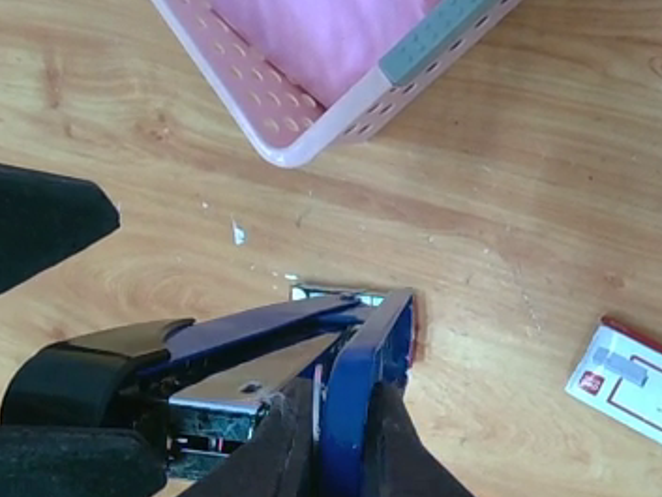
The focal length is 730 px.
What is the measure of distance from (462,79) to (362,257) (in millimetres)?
106

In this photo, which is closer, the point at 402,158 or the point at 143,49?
the point at 402,158

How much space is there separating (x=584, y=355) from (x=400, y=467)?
274mm

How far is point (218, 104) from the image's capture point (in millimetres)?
431

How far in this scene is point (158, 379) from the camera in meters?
0.144

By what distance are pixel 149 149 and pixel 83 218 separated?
0.906 ft

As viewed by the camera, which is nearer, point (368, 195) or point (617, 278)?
point (617, 278)

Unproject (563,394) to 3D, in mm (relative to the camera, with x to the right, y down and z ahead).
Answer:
(116, 73, 352)

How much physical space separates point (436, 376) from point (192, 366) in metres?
0.246

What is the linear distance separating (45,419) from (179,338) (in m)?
0.046

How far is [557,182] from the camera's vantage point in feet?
1.125

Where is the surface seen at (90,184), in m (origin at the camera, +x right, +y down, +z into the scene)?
(-0.060, -0.016, 0.190)

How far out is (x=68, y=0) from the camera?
0.475 m

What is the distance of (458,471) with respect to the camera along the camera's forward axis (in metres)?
0.384

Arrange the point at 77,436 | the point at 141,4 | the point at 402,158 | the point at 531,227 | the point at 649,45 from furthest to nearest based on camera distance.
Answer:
the point at 141,4
the point at 402,158
the point at 531,227
the point at 649,45
the point at 77,436

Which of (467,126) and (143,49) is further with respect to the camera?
(143,49)

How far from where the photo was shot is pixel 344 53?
0.344m

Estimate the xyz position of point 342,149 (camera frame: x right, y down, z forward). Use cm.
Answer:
(0.7, -5.2, 39.5)

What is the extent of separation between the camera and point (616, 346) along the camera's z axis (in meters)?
0.325

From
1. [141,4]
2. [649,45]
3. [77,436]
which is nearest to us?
[77,436]

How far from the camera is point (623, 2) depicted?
32.1 cm

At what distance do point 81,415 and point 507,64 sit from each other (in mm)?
279

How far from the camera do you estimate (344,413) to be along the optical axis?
0.374ft
